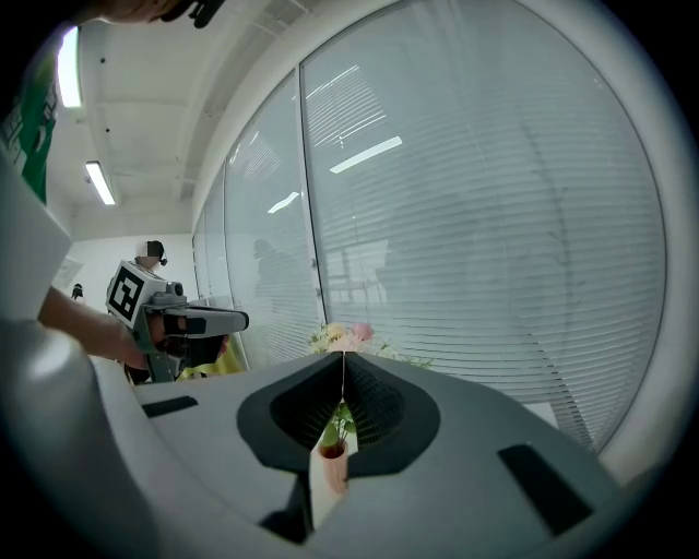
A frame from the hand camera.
Tell me if the surface at x=288, y=382 is nearer to the camera than 0.04 meters.
Answer:
No.
camera to the surface at x=280, y=162 distance pls
Tell me briefly.
Answer:
0.671 meters.
which one is more distant the surface at x=265, y=212 or the surface at x=238, y=151
Tell me briefly.
Answer:
the surface at x=238, y=151
Tell me the distance from the viewpoint to the surface at x=213, y=159. Tell me briefly.
Answer:
It's roughly 1.365 meters from the lens.
So how far away from us is the surface at x=400, y=188 in this picture? Tell me briefly.
Answer:
I'd estimate 0.394 meters.
